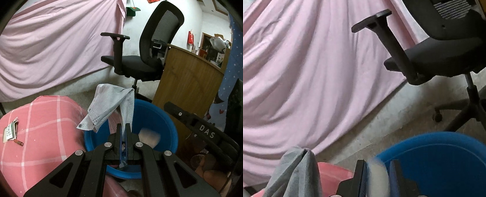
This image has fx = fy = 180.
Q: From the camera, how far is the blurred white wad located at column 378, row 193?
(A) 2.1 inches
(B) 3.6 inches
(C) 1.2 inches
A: (B)
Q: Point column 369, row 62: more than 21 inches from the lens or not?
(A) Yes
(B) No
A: (A)
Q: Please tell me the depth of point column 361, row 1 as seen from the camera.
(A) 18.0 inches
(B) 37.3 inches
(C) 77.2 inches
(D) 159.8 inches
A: (B)
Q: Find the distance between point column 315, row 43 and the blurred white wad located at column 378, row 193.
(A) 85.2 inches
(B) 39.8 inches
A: (B)
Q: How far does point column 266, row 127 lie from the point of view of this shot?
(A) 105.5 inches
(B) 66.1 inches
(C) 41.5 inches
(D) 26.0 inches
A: (C)
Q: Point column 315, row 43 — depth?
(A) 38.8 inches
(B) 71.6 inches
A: (A)
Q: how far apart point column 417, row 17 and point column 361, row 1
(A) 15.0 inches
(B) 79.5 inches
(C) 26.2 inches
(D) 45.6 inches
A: (C)
